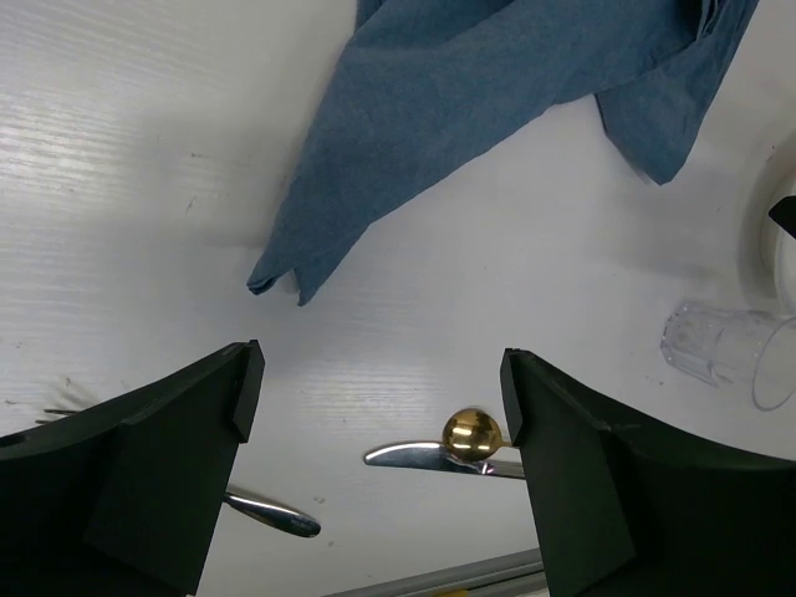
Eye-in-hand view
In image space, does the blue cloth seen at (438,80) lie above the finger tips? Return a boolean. True
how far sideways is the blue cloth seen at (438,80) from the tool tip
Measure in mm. right 25
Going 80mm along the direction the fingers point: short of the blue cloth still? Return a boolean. True
